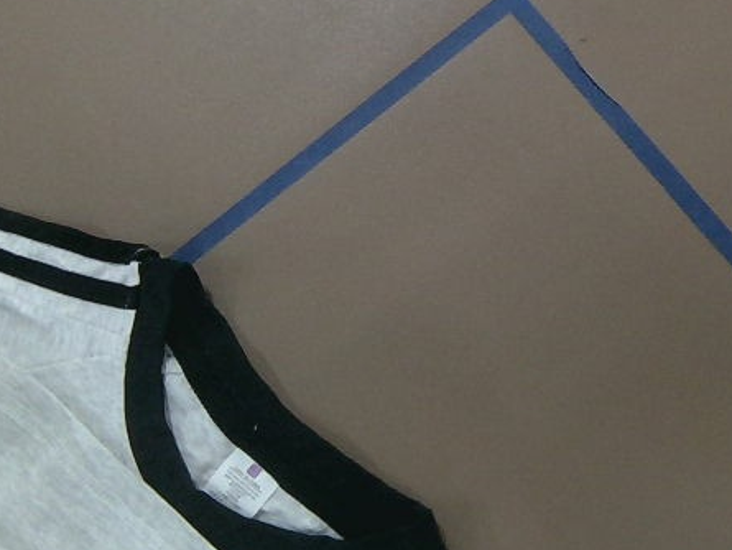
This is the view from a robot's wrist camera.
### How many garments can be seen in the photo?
There is one garment in view.

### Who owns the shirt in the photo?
I can't tell from the photo who owns the shirt.

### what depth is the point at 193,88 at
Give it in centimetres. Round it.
Approximately 38 cm

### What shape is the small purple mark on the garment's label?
Roughly square

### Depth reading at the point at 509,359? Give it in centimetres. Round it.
Approximately 33 cm

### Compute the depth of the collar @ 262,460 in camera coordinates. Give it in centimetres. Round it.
Approximately 34 cm

